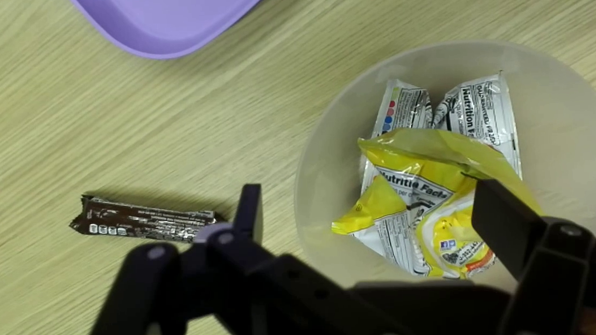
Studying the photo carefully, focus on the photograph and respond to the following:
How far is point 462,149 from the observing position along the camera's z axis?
0.215 metres

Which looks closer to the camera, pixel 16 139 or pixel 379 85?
pixel 379 85

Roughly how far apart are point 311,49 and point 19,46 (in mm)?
248

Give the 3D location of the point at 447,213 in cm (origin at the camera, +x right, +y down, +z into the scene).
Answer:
(8.7, 2.7, 23.2)

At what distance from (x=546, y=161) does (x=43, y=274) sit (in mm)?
453

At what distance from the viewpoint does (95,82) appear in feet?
1.089

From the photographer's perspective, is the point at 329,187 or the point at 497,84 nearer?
the point at 497,84

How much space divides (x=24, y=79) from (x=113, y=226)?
0.149 meters

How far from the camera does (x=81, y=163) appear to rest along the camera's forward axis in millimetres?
353

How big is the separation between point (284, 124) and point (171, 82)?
0.102 metres

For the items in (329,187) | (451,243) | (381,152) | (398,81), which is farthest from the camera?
(329,187)

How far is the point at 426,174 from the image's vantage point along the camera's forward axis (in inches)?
7.92

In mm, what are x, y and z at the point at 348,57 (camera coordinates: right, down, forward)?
(40, -88, 311)

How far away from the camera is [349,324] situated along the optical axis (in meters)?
0.074

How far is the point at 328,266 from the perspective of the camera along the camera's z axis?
27.8 cm

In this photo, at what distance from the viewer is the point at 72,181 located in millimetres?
358

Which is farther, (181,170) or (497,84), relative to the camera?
(181,170)

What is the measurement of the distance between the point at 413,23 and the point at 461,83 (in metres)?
0.061

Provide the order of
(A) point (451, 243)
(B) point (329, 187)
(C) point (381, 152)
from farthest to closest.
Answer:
(B) point (329, 187), (A) point (451, 243), (C) point (381, 152)

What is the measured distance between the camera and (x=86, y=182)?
35.8 cm

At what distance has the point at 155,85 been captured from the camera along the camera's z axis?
329mm

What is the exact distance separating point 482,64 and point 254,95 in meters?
0.171

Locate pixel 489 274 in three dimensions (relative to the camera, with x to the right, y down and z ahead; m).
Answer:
(0.144, 0.080, 0.301)
